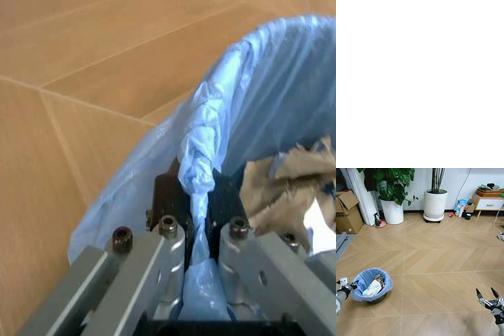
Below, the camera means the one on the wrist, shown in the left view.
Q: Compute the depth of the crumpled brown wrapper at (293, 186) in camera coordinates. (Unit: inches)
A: 8.4 inches
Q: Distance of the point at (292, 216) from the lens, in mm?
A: 197 millimeters
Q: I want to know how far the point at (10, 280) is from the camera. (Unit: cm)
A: 30.6 centimeters
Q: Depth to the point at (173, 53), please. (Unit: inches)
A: 21.1 inches
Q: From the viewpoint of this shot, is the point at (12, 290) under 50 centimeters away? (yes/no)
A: yes
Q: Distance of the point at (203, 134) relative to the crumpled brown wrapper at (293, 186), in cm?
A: 14.6 centimeters
